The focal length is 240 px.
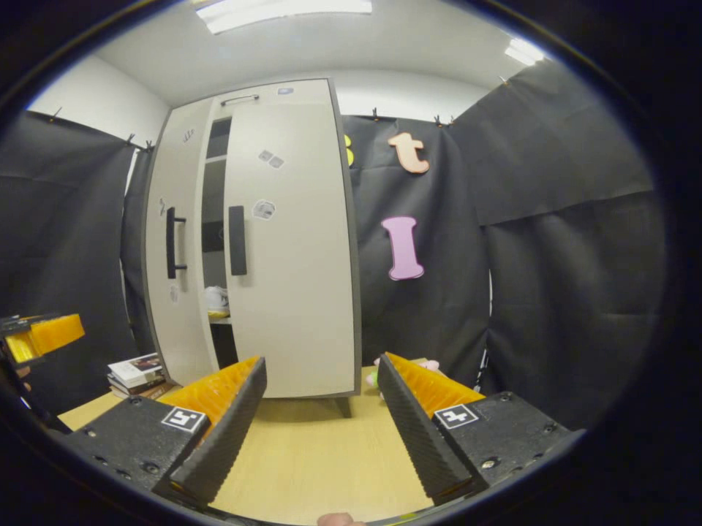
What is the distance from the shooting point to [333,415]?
0.495 metres

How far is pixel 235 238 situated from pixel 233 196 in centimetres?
10.3

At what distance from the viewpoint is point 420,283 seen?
3.357 feet

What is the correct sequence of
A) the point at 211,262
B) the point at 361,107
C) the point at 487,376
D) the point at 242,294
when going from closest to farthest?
the point at 242,294 → the point at 211,262 → the point at 487,376 → the point at 361,107

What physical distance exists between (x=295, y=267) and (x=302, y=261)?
0.062 ft

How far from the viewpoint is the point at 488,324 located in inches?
40.77

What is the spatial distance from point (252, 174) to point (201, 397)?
472mm

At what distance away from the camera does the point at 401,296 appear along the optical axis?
3.324 feet

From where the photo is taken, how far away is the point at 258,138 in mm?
434

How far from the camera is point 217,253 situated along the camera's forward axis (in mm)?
712

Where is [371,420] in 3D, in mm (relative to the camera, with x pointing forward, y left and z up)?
(470, -72, -453)

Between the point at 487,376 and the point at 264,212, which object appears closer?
the point at 264,212

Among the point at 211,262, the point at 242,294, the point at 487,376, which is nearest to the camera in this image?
the point at 242,294

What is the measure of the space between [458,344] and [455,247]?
1.768 ft

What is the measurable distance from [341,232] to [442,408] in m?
0.409

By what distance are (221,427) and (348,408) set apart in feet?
1.977

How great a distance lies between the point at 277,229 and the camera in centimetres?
43.3

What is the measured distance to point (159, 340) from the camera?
42.0 cm

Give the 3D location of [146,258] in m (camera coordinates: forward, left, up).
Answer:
(0.436, 0.525, 0.016)

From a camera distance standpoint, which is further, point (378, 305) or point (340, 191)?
point (378, 305)

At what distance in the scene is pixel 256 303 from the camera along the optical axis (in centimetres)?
42.1

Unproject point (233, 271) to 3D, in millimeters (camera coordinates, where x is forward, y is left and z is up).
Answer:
(408, 224, -18)

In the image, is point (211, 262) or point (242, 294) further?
point (211, 262)
